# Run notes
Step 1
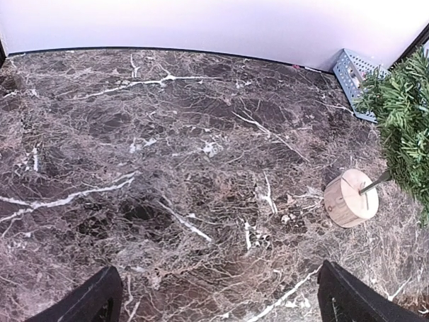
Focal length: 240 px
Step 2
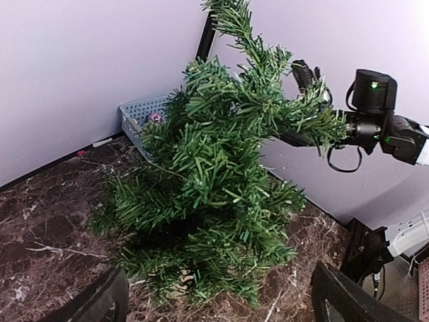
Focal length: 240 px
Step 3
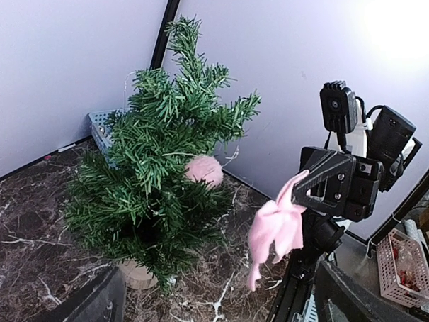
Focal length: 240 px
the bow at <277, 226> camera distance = 18.6 cm
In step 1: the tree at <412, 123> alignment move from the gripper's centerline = 20.1 cm to the right, then 3.7 cm up
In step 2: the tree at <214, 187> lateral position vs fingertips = 0.4 cm to the left
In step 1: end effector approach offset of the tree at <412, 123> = 12.6 cm
